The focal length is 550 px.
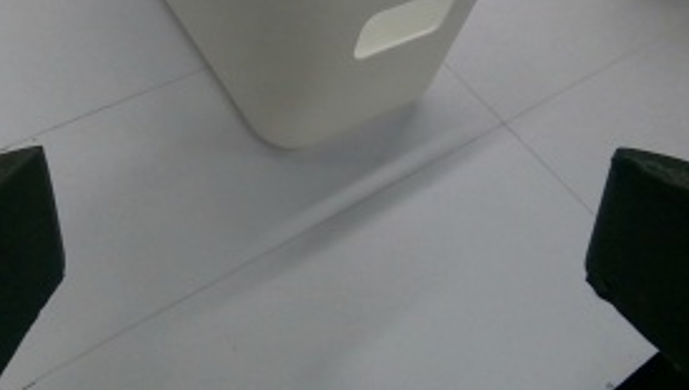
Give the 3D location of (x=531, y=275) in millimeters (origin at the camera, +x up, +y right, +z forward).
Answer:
(-31, 72, 219)

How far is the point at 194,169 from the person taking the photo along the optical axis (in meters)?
0.215

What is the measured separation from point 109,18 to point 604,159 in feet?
0.776

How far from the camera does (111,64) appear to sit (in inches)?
9.28

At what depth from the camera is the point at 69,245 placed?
7.42 inches

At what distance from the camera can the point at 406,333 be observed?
196 millimetres

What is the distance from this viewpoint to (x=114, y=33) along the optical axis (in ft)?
0.805

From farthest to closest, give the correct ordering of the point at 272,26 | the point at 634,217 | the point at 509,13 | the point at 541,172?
the point at 509,13, the point at 541,172, the point at 272,26, the point at 634,217

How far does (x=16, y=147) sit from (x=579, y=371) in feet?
0.751

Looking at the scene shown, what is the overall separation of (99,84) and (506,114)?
0.602 feet

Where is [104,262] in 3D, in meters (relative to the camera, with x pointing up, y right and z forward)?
(-0.024, -0.086, 0.188)

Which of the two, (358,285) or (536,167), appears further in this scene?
(536,167)

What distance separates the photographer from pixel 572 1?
316 mm

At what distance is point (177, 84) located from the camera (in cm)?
23.7

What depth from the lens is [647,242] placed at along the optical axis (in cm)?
8.5

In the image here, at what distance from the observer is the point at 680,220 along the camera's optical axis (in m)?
0.080

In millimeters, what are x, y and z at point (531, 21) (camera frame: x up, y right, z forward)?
(91, 97, 301)

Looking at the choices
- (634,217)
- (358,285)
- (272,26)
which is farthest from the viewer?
(358,285)

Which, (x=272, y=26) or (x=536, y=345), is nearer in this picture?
(x=272, y=26)

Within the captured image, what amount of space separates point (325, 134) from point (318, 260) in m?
0.053

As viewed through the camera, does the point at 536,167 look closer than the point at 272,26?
No

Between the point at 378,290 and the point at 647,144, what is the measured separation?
0.504 ft

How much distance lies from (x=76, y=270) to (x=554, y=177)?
0.198 m
